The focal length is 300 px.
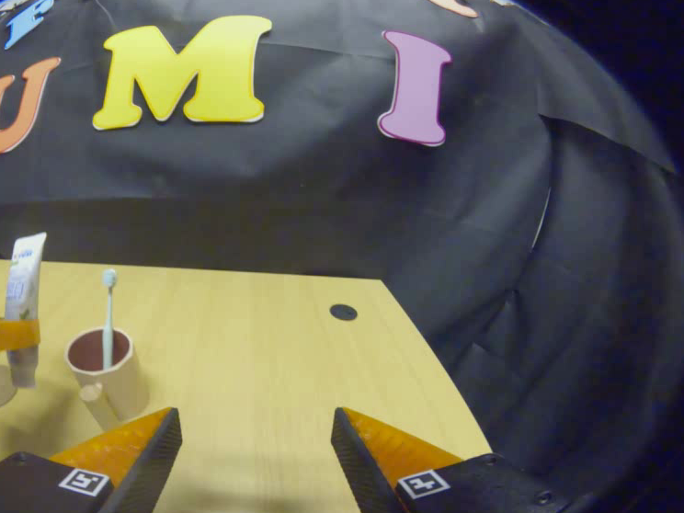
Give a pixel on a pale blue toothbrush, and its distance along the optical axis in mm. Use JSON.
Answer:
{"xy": [108, 330], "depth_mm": 226}

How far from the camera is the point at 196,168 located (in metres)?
0.50

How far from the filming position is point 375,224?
2.087ft

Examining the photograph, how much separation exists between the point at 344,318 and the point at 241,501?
1.276 ft

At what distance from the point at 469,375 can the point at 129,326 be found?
3.126ft

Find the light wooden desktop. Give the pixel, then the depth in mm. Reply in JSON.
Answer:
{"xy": [255, 356], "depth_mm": 387}

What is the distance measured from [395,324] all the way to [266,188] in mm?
386

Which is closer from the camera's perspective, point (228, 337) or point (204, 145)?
point (228, 337)

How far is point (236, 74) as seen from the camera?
453 mm

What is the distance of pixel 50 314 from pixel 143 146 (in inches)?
16.41

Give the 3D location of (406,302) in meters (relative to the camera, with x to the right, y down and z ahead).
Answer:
(0.167, 0.123, 0.725)

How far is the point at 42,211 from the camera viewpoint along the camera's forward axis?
16.20 inches

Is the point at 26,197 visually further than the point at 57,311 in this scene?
Yes

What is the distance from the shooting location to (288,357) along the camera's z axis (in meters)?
0.40

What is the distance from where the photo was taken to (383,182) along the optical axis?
0.60 metres

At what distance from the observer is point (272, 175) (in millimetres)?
542

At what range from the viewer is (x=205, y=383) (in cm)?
31.0

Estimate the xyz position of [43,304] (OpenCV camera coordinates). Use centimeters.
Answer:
(-54.3, 8.6, 32.9)

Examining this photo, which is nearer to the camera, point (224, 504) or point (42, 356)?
point (224, 504)
